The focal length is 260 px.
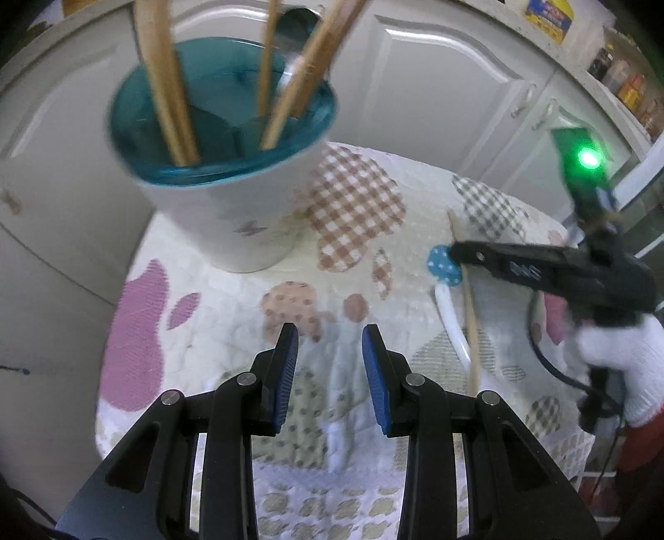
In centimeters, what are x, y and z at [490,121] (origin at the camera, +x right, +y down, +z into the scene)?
(36.9, -34.2, 41.9)

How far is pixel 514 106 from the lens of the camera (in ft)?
1.175

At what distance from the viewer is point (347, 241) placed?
0.212m

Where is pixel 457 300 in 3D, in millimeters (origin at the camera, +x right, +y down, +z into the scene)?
(113, 25, 204)

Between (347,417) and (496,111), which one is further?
(496,111)

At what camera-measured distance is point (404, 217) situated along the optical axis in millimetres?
231

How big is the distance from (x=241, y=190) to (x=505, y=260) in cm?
14.2

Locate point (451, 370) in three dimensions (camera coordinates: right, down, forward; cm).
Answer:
(9.8, 7.9, 17.7)

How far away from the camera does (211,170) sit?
83mm

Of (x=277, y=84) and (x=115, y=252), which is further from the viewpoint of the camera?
(x=115, y=252)

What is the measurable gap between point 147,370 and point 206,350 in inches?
2.17

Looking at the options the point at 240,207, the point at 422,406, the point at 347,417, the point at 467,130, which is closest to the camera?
the point at 422,406

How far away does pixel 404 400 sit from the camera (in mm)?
74

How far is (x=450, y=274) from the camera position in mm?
213

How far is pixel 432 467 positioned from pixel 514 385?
0.682 ft

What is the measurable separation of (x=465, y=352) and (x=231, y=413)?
0.188m

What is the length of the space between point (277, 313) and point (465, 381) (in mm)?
160

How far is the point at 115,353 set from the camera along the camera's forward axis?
0.147m

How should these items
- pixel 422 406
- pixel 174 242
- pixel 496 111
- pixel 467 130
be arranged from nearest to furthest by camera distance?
pixel 422 406
pixel 174 242
pixel 496 111
pixel 467 130

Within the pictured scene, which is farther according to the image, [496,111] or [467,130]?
[467,130]

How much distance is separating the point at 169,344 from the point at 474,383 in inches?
9.58

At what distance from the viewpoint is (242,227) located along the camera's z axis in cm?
12.4

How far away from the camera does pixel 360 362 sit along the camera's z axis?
0.174 metres
